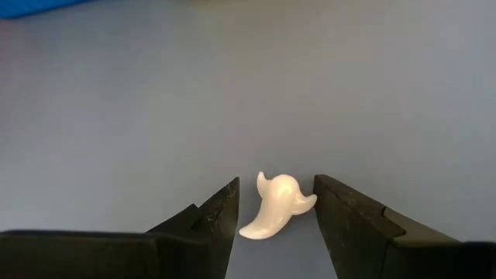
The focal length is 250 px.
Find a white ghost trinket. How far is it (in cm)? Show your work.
Position in the image: (276, 208)
Opposite edges: (270, 237), (291, 176)
Apparent size = sqrt((291 - 270)^2 + (237 - 176)^2) = 65 px
Actual size ≈ 2.5 cm
Depth = focal length * actual size / apparent size = 250 * 2.5 / 65 = 9.6 cm
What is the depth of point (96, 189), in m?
0.116
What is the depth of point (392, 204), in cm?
9.9
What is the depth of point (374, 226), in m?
0.062
